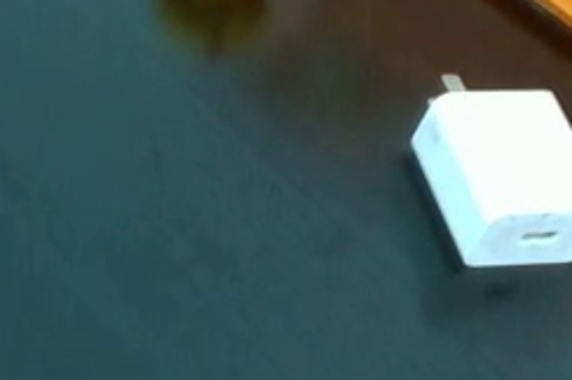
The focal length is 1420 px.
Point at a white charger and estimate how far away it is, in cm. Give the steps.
Position in the image: (512, 179)
Edge pixels: (464, 87), (552, 264)
Size in the image = sqrt((552 - 464)**2 + (264 - 87)**2) = 198 px
Physical size ~ 6.6 cm
Depth = focal length * physical size / size in the image = 1420 * 6.6 / 198 = 47.3 cm
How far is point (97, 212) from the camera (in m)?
0.449
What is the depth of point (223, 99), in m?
0.495
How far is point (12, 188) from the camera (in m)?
0.447
